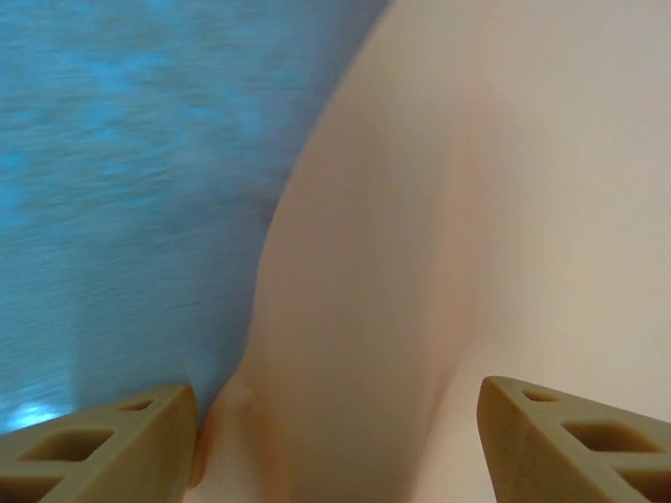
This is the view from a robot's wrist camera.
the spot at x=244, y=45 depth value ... 0.091 meters
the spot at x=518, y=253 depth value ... 0.115 meters
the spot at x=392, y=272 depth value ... 0.105 meters
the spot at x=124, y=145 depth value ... 0.086 meters
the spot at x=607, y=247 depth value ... 0.123 meters
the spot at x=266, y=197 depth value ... 0.095 meters
